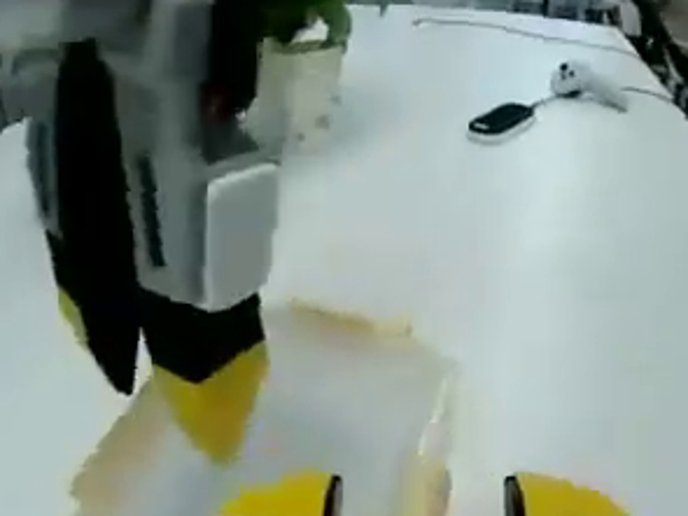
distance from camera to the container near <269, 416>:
25.7 cm.
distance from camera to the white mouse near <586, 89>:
64.3 cm.
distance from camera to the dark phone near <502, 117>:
55.7 cm.
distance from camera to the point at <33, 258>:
40.9 cm.
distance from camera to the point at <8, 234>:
45.3 cm.
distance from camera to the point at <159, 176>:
9.4 cm.
